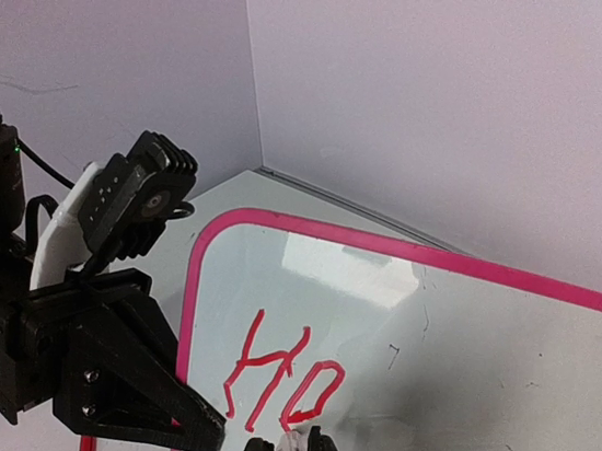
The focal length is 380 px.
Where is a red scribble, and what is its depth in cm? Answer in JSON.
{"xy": [289, 416], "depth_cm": 13.7}
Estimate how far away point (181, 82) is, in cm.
54.8
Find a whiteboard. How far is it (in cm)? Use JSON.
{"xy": [476, 389], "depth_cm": 11.3}
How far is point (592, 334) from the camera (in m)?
0.096
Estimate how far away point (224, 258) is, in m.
0.142
